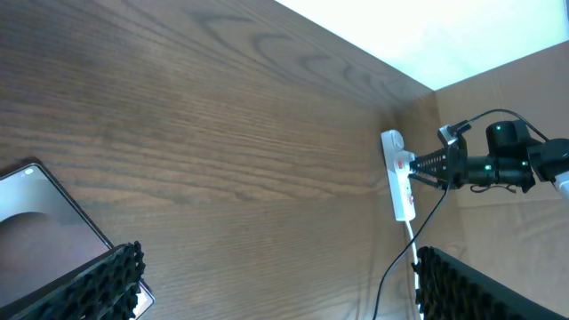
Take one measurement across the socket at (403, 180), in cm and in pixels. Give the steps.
Physical size ≈ 20.6 cm
Edge pixels: (394, 130), (411, 220)
Size in the image = √((411 − 394)² + (220 − 130)²) = 92 px
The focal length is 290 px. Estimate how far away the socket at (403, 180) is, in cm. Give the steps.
Depth = focal length × physical size / size in the image = 290 × 20.6 / 92 = 64.9 cm
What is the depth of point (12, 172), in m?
0.225
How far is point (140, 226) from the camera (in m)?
0.289
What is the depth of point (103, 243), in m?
0.256
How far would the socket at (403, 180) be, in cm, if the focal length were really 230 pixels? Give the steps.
Depth = focal length × physical size / size in the image = 230 × 20.6 / 92 = 51.5 cm
